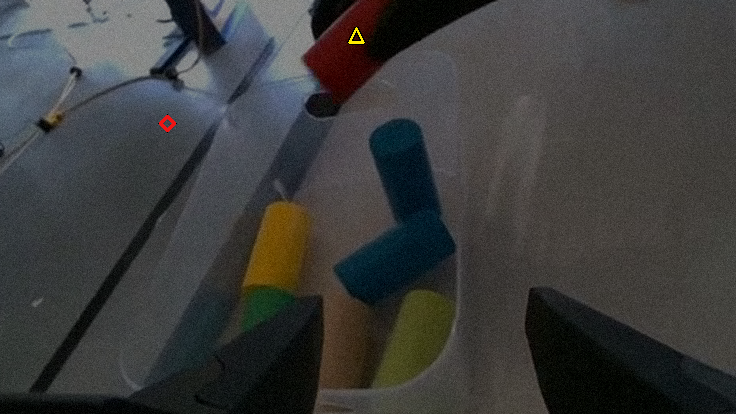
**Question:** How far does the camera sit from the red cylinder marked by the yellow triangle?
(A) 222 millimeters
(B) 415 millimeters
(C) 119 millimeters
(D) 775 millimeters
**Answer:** A

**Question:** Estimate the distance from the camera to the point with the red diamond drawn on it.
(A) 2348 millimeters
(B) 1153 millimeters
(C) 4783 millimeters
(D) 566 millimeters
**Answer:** A

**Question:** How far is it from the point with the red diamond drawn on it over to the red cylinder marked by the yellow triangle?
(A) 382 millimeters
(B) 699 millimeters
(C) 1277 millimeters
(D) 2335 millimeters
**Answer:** D

